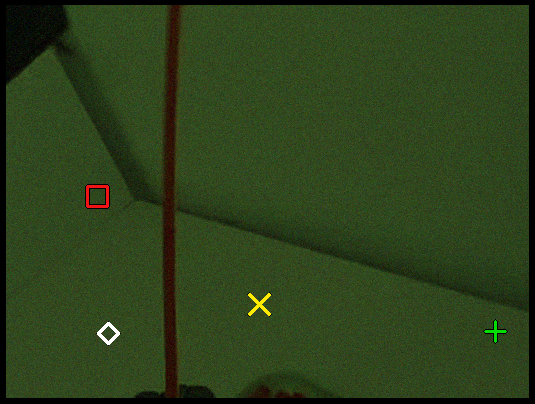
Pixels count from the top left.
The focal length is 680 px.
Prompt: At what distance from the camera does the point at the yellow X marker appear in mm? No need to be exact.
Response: Maybe 614 mm.

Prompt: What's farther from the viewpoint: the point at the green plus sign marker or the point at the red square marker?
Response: The point at the red square marker is more distant.

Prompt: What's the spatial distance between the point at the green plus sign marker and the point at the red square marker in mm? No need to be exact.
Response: Around 533 mm.

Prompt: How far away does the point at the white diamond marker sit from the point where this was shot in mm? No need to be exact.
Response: It's 654 mm away.

